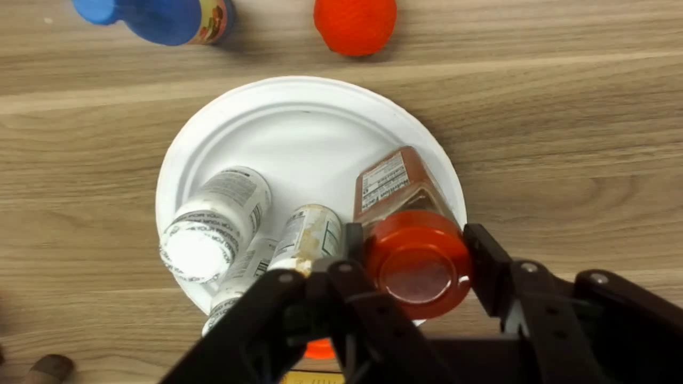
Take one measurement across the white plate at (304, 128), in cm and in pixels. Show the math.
Physical span ≈ 18.3 cm
Edge pixels: (161, 167), (440, 145)
Span in the image = √((440 - 161)² + (167 - 145)²) = 280 px
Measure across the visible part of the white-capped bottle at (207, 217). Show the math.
Physical span ≈ 4.2 cm
Edge pixels: (188, 200), (244, 248)
Span in the image = √((244 - 188)² + (248 - 200)²) = 74 px
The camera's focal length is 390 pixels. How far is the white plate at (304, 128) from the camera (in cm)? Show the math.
Distance = focal length × physical span / span in the image = 390 × 18.3 / 280 = 25.5 cm
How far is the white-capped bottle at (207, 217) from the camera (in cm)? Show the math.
Distance = focal length × physical span / span in the image = 390 × 4.2 / 74 = 22.1 cm
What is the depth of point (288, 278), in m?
0.116
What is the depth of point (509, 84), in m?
0.246
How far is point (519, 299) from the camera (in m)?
0.103
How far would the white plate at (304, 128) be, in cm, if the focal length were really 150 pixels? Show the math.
Distance = focal length × physical span / span in the image = 150 × 18.3 / 280 = 9.8 cm
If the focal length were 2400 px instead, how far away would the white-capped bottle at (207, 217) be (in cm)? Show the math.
Distance = focal length × physical span / span in the image = 2400 × 4.2 / 74 = 136.2 cm
